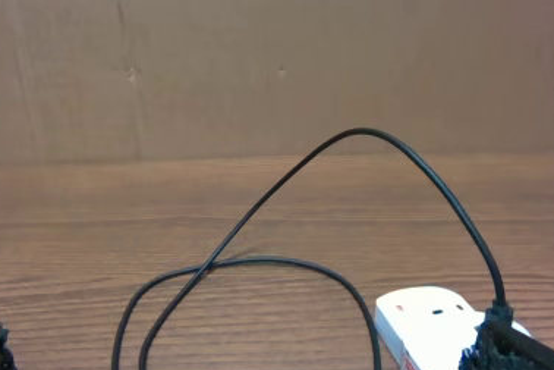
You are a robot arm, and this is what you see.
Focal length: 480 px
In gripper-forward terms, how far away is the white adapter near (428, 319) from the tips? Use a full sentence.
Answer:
Depth-wise, along the approach, the white adapter near (428, 319) lies in front of the fingers by 17 cm.
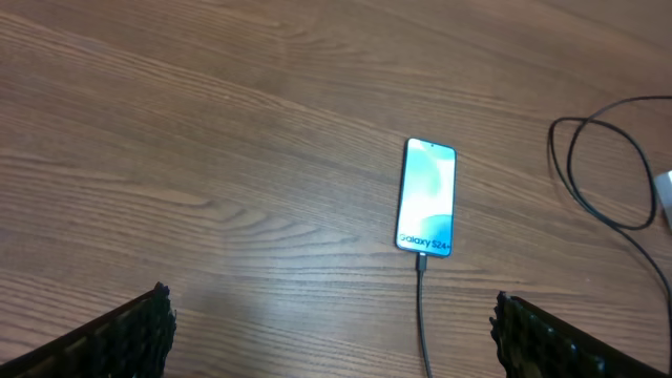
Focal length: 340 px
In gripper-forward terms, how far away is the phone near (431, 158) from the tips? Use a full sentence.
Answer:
Depth-wise, along the approach, the phone near (431, 158) lies in front of the fingers by 37 cm.
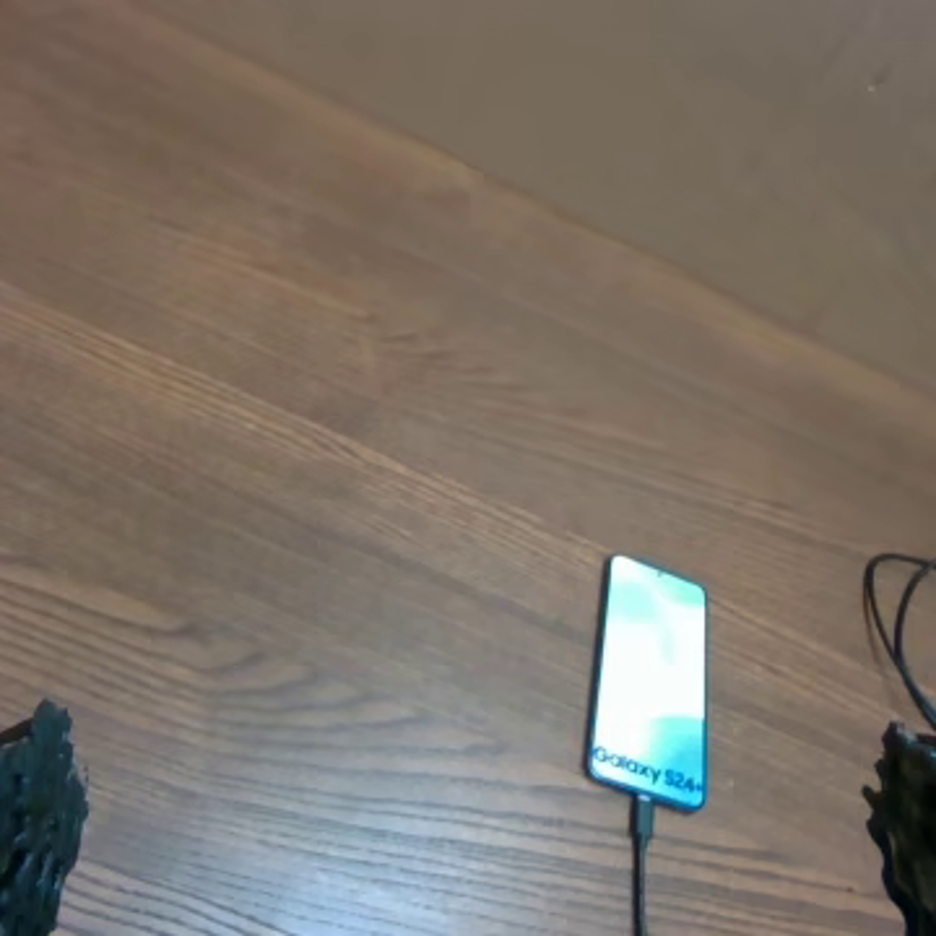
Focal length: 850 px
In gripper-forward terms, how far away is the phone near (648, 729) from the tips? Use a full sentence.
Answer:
Depth-wise, along the approach, the phone near (648, 729) lies in front of the fingers by 31 cm.
